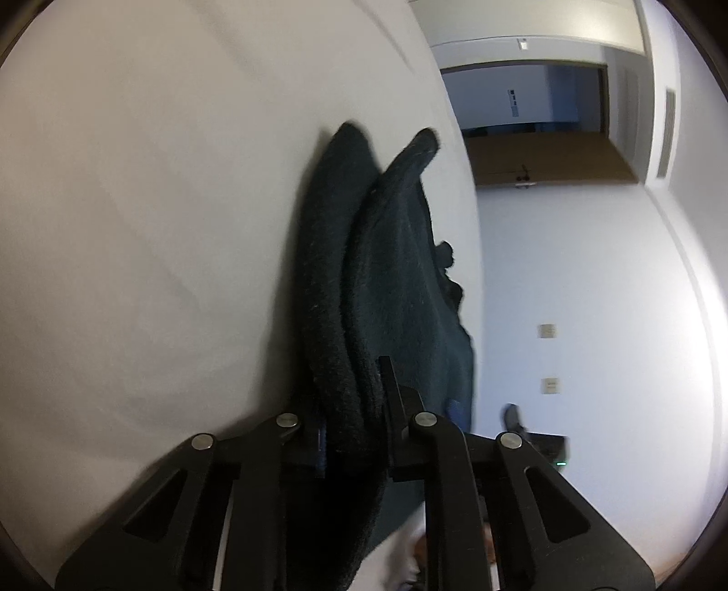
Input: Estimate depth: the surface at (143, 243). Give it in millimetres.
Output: 72
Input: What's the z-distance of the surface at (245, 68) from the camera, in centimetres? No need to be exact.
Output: 10
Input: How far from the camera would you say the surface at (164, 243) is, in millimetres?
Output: 80
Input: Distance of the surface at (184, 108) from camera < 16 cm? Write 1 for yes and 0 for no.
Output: 1
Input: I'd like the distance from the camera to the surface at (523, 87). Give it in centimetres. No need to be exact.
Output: 216
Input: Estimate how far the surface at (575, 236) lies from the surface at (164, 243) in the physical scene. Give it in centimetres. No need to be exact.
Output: 260
